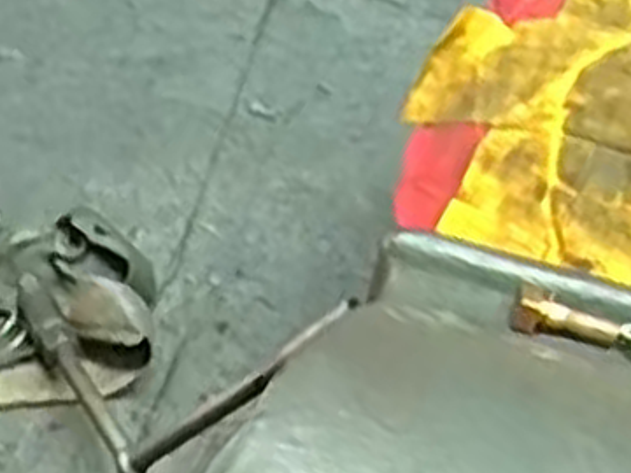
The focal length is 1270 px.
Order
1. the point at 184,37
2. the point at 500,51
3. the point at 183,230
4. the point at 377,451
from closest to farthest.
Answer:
the point at 377,451 < the point at 500,51 < the point at 183,230 < the point at 184,37

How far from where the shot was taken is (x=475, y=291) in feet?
1.37

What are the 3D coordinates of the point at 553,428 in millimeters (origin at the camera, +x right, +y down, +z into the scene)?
(59, 48, 321)

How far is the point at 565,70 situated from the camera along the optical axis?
0.49m

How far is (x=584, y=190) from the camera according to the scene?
1.504 ft

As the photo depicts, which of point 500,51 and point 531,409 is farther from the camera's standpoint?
point 500,51

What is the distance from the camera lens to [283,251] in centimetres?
64.1

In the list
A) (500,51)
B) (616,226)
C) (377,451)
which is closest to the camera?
(377,451)

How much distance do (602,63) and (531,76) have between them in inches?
1.04

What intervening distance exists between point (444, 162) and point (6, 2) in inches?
13.39

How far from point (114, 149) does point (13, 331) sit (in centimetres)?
12.0

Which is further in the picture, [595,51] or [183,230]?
[183,230]

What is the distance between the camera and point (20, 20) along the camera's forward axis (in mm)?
707

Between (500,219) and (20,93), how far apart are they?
1.043 feet

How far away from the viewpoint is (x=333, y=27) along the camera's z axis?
730 mm

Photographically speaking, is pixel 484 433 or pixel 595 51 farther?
pixel 595 51

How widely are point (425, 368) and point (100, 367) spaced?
28.2cm

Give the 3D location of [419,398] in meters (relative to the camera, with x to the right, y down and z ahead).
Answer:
(0.026, 0.041, 0.319)

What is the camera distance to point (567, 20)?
1.662 feet

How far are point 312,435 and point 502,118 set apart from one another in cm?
21.6

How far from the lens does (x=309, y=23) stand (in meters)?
0.73

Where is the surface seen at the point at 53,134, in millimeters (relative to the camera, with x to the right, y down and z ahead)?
(-137, -54, 656)

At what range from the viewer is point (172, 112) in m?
0.68
